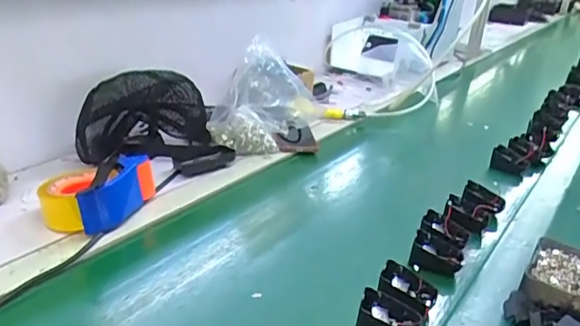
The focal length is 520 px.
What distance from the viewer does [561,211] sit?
887 millimetres

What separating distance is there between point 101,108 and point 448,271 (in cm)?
61.0

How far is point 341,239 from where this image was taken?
107.2 centimetres

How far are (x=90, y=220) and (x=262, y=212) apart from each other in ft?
0.84

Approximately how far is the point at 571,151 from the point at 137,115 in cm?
93.4

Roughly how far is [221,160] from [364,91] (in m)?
0.65

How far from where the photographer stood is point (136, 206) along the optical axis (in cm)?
74.9

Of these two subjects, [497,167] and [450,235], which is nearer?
[450,235]

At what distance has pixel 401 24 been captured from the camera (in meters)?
1.57

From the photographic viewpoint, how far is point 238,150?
95.8 cm

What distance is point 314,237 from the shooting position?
41.17 inches

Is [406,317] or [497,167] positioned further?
[497,167]

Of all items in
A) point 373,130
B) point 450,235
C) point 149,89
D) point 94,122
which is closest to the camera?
point 450,235

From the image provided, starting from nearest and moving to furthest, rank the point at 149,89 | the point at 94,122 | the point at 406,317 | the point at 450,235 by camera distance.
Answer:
the point at 406,317 → the point at 450,235 → the point at 94,122 → the point at 149,89

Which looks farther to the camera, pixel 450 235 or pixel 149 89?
pixel 149 89

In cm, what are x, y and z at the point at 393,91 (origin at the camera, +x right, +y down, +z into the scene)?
(28.4, -19.8, 143.7)

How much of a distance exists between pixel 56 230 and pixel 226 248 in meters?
0.23

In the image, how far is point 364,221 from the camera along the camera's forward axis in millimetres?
1065

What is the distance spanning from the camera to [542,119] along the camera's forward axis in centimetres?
129.3

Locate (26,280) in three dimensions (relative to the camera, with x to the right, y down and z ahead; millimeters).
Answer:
(-302, 135, 598)

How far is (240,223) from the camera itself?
2.509 ft

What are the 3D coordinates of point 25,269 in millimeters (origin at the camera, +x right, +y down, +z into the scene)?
(-311, 126, 614)

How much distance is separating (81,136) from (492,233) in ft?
2.15
